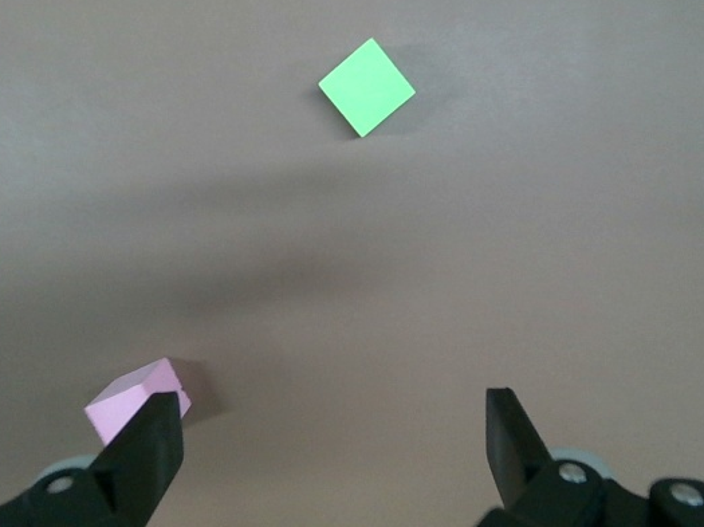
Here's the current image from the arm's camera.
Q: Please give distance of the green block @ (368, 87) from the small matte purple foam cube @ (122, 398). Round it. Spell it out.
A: Fourteen inches.
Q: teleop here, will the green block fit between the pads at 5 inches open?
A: Yes.
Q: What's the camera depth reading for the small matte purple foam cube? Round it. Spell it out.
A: Nineteen inches.
